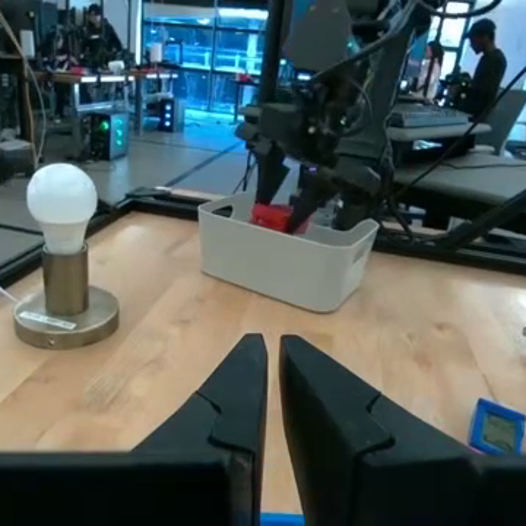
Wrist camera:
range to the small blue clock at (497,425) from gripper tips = 33.3 centimeters
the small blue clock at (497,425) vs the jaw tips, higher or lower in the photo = lower
